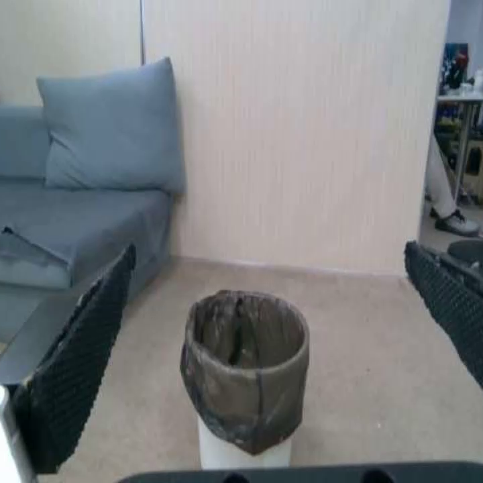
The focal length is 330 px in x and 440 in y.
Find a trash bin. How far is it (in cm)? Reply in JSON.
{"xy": [245, 353], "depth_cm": 75.3}
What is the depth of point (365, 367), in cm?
101.6
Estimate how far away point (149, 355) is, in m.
1.034
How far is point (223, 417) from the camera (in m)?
0.570
